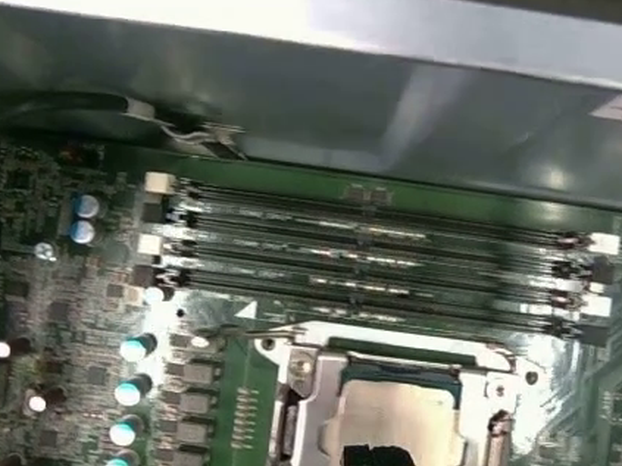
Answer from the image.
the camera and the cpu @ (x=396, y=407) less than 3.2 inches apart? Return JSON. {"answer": false}
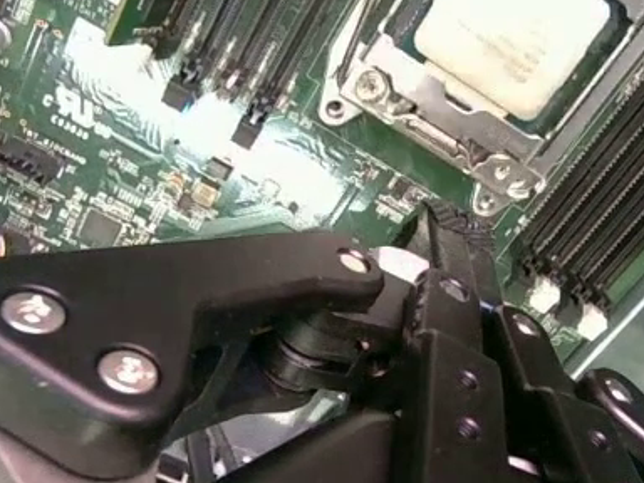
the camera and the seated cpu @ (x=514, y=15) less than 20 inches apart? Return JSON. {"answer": true}
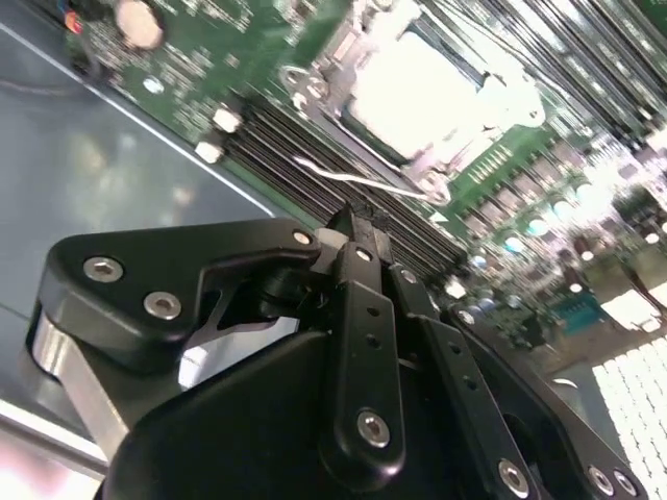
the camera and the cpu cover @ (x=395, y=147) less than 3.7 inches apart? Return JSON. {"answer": false}
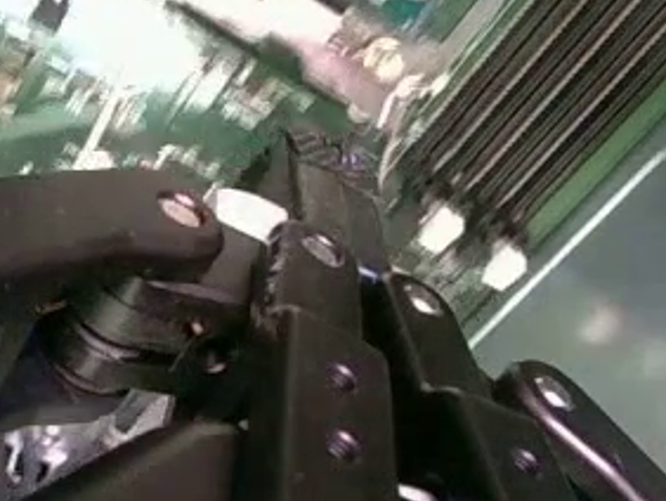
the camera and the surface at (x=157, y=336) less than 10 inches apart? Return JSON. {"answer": true}
